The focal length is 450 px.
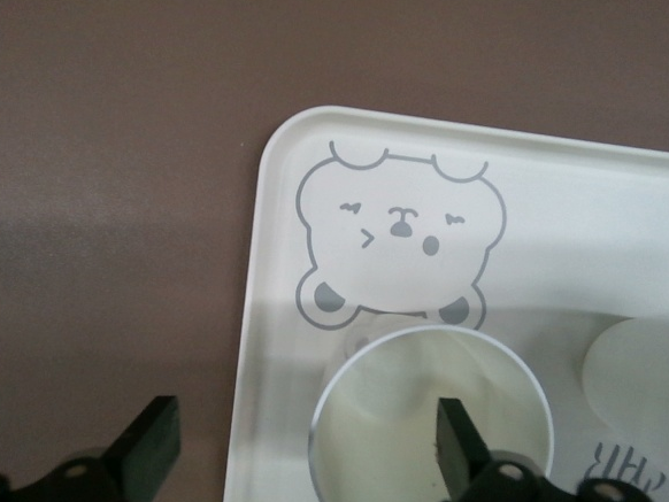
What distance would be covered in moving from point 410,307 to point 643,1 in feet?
0.644

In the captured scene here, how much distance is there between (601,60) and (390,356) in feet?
0.606

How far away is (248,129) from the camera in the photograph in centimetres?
21.5

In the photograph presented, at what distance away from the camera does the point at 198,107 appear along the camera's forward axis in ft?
0.699

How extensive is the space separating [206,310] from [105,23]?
144 millimetres

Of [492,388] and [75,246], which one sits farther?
[75,246]

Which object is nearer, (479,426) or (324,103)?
(479,426)

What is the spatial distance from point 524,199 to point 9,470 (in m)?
0.281

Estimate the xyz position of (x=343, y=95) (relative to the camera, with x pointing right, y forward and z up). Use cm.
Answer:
(0.4, 21.7, 7.6)

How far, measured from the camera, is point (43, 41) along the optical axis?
0.683ft

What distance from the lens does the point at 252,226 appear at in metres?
0.215

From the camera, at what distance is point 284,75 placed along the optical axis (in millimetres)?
215

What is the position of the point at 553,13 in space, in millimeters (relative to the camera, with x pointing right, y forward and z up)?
(111, 224, 120)

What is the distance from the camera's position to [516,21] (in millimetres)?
222

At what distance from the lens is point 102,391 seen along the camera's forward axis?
21.2 centimetres

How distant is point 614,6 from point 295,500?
0.295 meters

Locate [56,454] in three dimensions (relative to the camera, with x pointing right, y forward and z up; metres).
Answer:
(-0.133, 0.211, -0.097)

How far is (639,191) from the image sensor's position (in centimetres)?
22.4

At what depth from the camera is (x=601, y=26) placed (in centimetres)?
22.5

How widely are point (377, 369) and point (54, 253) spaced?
0.163 meters
